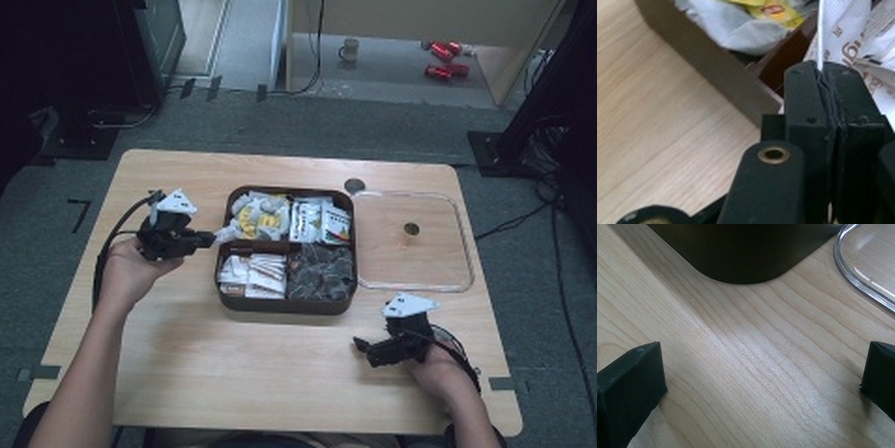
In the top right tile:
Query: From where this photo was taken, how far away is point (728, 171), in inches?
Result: Roughly 8.2 inches.
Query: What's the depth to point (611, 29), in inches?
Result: Roughly 9.5 inches.
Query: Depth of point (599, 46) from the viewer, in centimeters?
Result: Roughly 23.9 centimeters.
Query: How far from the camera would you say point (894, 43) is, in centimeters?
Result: Roughly 18.4 centimeters.
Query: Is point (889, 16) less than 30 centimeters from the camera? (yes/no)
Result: Yes.
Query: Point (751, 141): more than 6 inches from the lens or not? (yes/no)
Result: Yes.
